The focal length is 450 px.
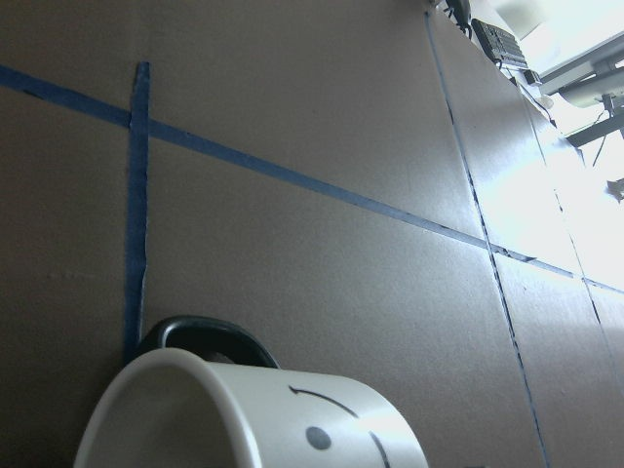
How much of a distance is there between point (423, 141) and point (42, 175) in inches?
14.54

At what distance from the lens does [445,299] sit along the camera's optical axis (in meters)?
0.385

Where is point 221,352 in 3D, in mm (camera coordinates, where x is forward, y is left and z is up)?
(205, 41, -52)

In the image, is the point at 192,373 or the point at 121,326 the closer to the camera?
the point at 192,373

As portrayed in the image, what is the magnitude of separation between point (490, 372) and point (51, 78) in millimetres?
388

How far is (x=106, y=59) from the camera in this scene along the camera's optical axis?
0.720ft

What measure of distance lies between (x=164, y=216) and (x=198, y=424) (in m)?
0.098

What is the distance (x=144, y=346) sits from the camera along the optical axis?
17.7cm

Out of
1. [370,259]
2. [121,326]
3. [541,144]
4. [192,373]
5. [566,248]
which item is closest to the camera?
[192,373]

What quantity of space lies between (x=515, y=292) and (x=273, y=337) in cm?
37.0

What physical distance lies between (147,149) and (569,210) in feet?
2.843

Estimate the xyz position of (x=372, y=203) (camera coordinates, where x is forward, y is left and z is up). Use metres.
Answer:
(0.353, -0.047, 0.026)

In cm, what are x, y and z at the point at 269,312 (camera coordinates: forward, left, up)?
(24.0, 2.3, -4.0)

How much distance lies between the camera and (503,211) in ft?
1.880

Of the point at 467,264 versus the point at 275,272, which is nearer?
the point at 275,272

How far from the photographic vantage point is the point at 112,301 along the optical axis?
0.599 feet

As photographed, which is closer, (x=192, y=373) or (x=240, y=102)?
(x=192, y=373)

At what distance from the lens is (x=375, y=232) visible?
1.120ft

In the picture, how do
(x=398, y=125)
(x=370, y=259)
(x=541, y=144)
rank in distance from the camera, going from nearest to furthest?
(x=370, y=259) < (x=398, y=125) < (x=541, y=144)

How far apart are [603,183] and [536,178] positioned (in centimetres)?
74.9

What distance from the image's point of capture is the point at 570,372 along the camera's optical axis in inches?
21.82

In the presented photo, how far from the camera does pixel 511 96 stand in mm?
831

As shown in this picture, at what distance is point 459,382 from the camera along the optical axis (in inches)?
14.01
